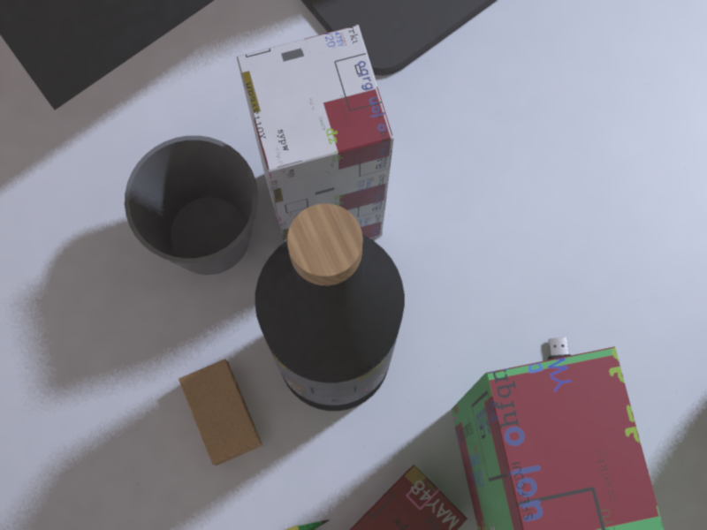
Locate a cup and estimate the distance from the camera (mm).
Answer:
(193, 203), 726 mm

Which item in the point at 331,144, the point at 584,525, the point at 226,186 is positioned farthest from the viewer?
the point at 226,186

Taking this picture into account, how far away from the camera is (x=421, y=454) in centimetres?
68.9

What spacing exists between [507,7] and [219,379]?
345mm

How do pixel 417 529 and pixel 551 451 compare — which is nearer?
pixel 551 451

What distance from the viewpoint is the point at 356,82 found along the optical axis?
545 mm

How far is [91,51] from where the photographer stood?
2.023 feet

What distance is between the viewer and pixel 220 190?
2.341 ft

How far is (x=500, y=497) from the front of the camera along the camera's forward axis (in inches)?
21.75

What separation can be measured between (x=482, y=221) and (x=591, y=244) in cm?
7.8

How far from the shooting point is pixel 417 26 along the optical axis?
0.753 metres

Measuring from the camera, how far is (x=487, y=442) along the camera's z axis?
562 mm

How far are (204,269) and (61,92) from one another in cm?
14.3

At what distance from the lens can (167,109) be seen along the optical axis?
29.39 inches

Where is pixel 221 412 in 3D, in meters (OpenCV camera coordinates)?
(-0.086, 0.096, 0.673)

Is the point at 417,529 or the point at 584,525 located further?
the point at 417,529

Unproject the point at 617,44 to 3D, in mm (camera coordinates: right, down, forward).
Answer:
(194, -162, 761)

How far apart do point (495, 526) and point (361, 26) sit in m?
0.368
